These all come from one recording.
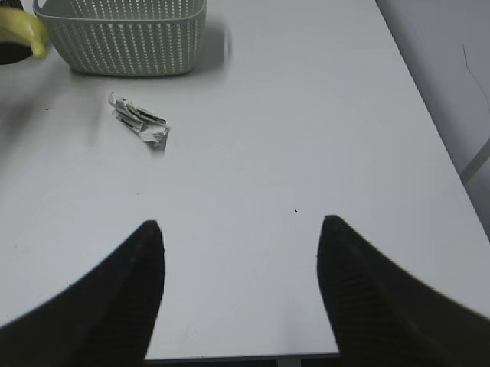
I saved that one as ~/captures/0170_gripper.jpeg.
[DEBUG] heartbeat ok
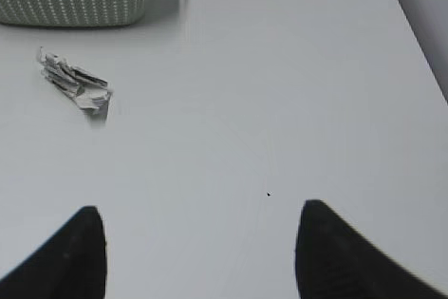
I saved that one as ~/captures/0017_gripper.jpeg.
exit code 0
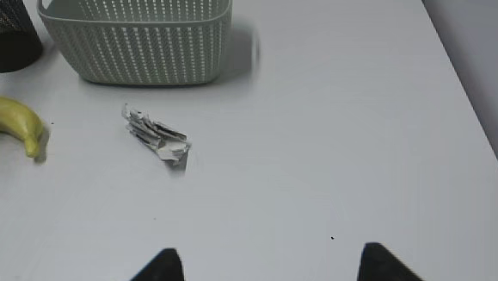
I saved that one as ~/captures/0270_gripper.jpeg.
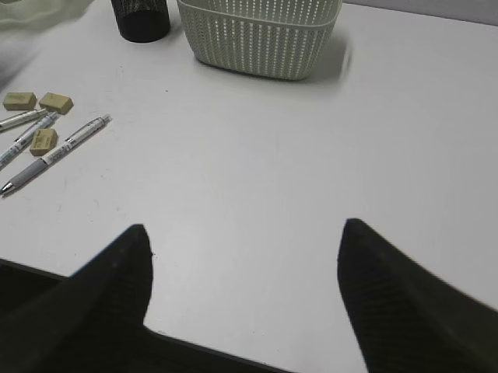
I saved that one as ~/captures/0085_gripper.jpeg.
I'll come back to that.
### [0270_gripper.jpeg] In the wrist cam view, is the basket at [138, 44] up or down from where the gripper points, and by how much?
3 centimeters up

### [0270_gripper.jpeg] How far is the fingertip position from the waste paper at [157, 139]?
35 centimeters

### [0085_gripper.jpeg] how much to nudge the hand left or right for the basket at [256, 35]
2 centimeters right

